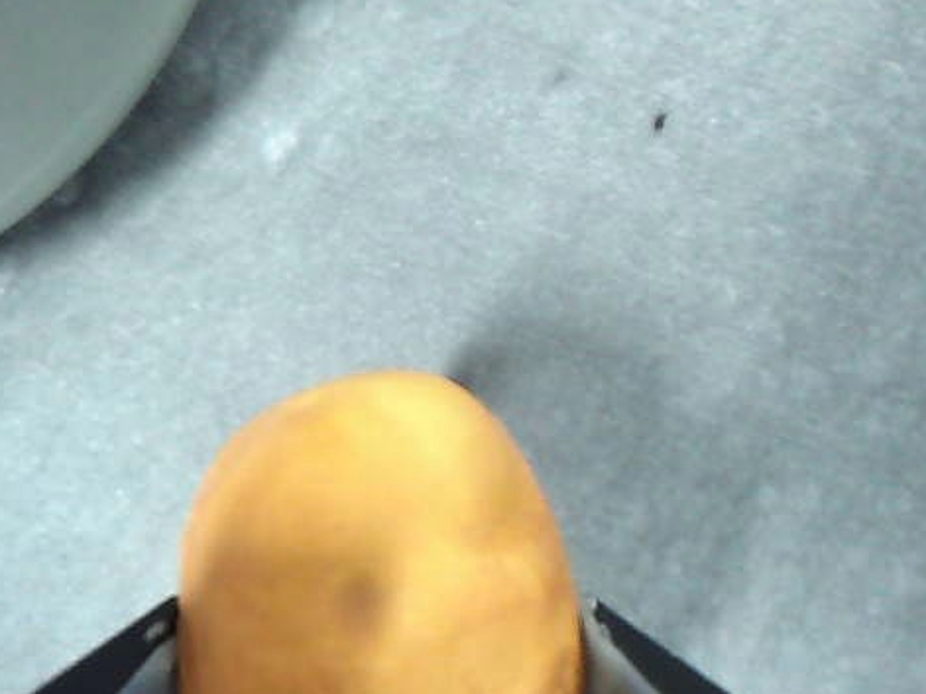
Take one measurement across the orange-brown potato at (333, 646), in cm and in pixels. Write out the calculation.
Actual size ≈ 5.2 cm
Edges: (178, 645), (578, 648)
Size in pixels = √((578 − 178)² + (648 − 645)²) = 400 px
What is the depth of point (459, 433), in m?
0.12
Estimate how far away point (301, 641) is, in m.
0.10
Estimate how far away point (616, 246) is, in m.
0.20
